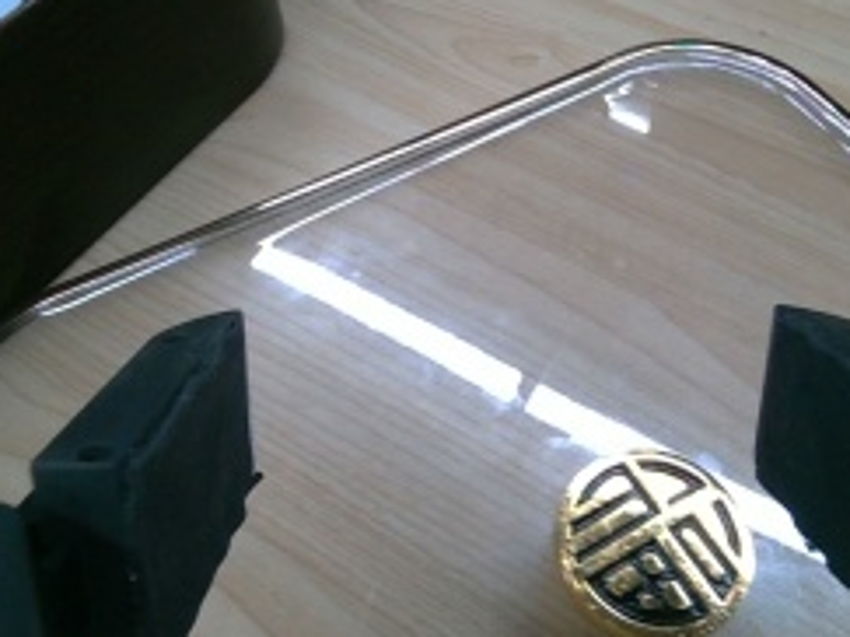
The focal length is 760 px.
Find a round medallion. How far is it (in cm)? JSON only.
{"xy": [655, 537], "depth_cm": 15.2}
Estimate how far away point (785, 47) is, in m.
0.238
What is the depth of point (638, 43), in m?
0.240
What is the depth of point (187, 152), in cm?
21.7
